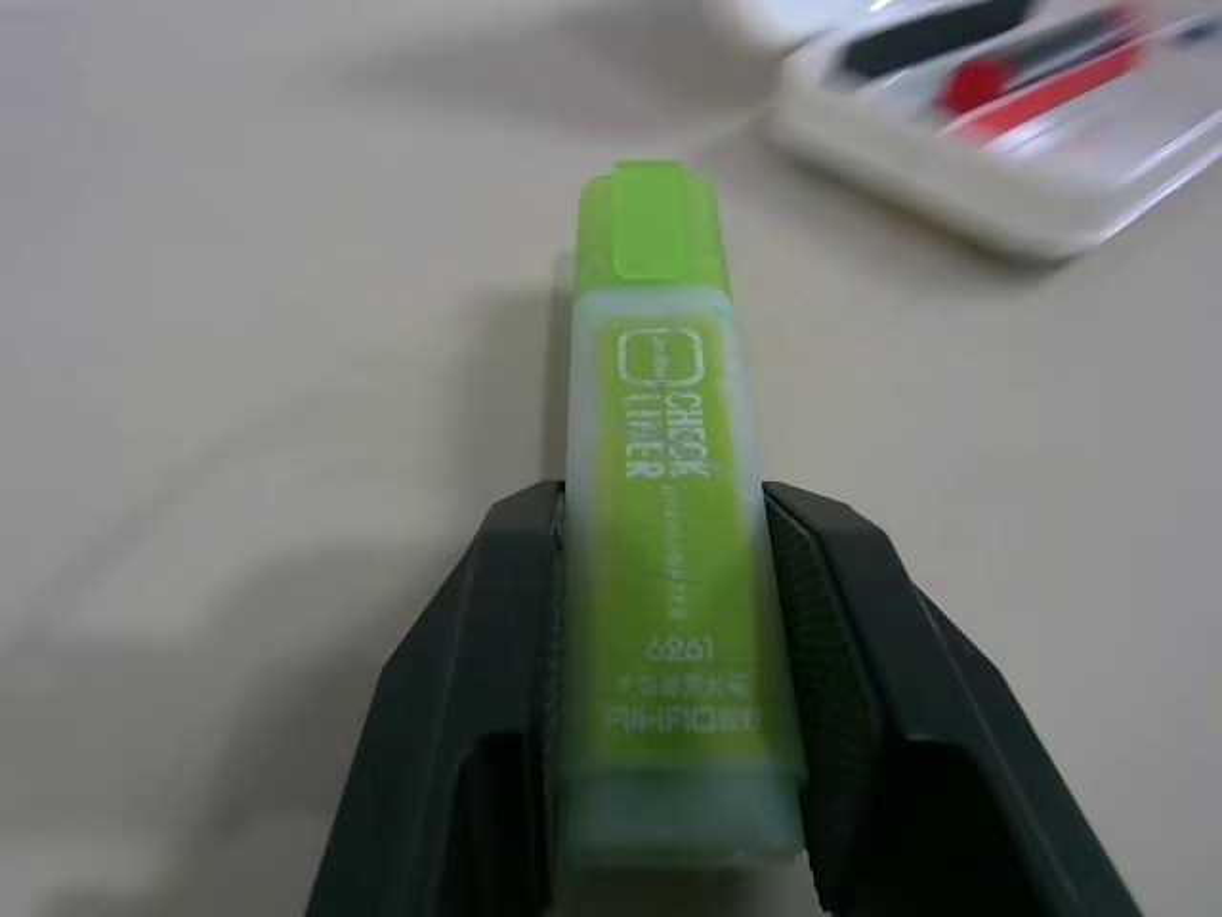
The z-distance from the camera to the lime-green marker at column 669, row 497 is 9.1 centimetres.
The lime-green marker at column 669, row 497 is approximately 2.4 centimetres in width.
